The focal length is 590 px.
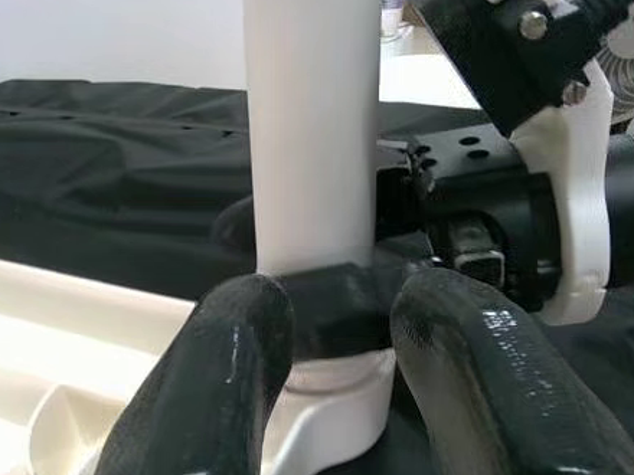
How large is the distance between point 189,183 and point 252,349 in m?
0.31

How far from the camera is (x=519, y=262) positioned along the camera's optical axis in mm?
169

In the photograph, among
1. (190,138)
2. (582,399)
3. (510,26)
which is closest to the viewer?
(582,399)

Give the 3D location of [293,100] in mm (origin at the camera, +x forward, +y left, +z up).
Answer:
(161, 7, 37)

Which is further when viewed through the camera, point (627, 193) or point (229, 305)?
point (627, 193)

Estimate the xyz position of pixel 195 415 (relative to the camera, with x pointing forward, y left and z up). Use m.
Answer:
(0.060, 0.013, -0.019)

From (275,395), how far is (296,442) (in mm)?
92

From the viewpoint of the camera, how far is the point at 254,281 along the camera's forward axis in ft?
0.30

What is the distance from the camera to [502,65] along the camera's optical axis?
0.15 m

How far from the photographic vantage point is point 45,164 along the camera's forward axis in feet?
1.26

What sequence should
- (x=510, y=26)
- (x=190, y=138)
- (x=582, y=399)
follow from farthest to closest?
1. (x=190, y=138)
2. (x=510, y=26)
3. (x=582, y=399)

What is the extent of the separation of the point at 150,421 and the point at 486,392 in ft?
0.12

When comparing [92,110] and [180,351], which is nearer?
[180,351]

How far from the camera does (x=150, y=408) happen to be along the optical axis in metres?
0.06

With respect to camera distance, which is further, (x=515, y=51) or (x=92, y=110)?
(x=92, y=110)

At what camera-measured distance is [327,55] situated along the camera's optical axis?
0.522 feet

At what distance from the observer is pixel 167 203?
0.35 meters

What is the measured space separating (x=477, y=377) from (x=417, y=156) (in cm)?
13.0

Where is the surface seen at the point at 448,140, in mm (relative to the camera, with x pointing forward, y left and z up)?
(192, -42, 31)

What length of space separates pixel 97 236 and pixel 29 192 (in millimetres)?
72

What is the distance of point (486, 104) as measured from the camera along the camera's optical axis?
15.6 cm

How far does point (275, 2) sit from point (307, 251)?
0.230 feet

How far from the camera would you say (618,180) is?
0.573ft
